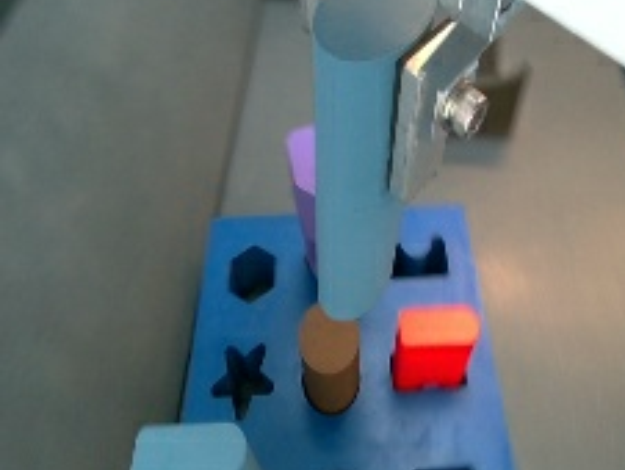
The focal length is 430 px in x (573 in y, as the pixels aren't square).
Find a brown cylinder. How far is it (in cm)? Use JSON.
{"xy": [327, 346], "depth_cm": 28.0}
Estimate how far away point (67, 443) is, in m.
0.291
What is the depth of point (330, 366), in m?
0.274
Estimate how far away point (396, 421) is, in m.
0.308
